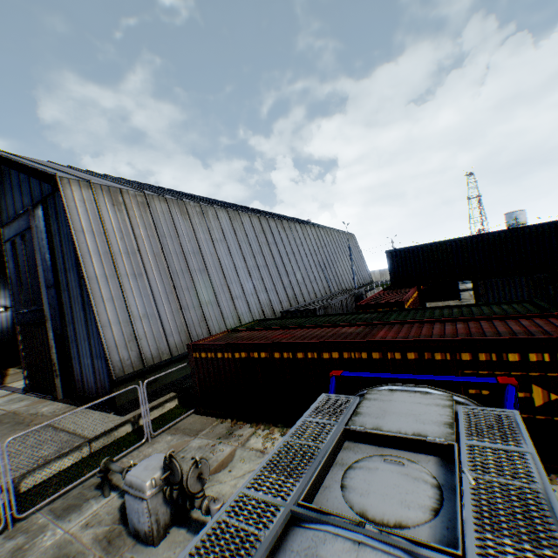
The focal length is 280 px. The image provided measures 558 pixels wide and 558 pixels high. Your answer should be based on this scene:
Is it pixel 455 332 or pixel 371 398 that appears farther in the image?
pixel 455 332

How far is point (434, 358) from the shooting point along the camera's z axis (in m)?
7.02

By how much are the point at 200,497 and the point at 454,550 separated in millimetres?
5092

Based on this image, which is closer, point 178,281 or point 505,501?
point 505,501

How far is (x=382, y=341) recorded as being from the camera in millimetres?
7629

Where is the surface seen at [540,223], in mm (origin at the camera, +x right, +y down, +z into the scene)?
(15861, -3352, 16891)

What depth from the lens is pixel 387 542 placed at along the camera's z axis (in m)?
2.14

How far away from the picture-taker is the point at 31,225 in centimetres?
1498

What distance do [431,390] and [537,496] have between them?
2.20 meters

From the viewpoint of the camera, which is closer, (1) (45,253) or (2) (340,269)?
(1) (45,253)

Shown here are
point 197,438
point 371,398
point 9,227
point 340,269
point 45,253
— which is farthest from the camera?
point 340,269

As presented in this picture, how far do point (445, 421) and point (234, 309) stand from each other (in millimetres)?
16473

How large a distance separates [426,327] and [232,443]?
23.9ft

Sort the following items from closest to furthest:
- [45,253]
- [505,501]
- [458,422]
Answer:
[505,501] < [458,422] < [45,253]

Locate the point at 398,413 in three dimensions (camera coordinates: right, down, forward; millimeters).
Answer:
(1672, 1893, 3920)

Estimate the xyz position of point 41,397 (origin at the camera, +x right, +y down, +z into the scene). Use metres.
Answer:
(-13.59, 6.76, 15.96)

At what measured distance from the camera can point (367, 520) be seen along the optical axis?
2.54 m

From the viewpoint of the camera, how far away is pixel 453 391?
22.5ft

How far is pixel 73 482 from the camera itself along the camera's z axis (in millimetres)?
8477

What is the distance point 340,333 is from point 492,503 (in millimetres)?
7421

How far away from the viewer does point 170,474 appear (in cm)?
590

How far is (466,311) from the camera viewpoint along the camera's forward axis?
10.0 metres

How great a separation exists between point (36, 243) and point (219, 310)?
1046 centimetres
